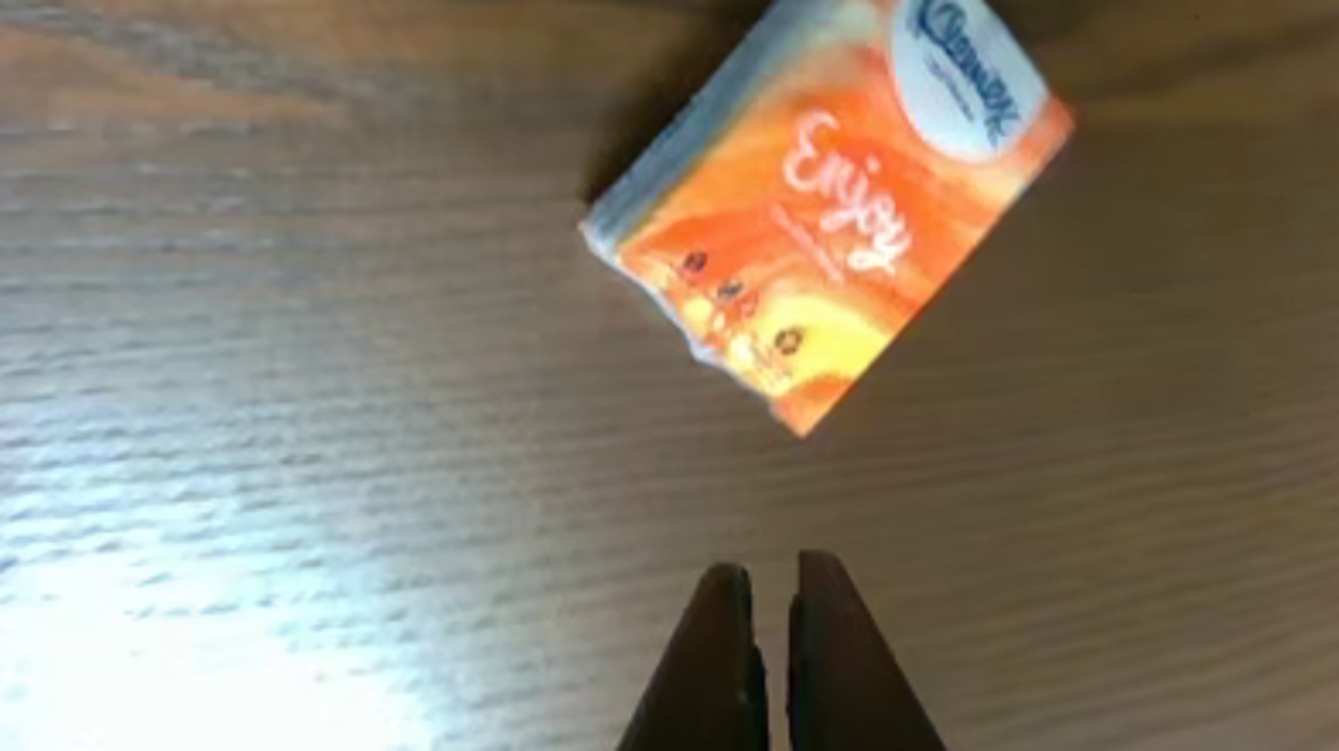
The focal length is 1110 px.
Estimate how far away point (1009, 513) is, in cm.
24.1
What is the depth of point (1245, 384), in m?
0.259
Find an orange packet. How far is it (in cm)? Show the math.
Pixel: (814, 196)
Edges: (686, 337), (982, 5)
Span in pixels = √((982 - 686)² + (337 - 5)²) = 445 px
Actual span ≈ 7.3 cm
Distance from the camera = focal length × actual span / span in pixels = 1110 × 7.3 / 445 = 18.2 cm
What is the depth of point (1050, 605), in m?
0.251
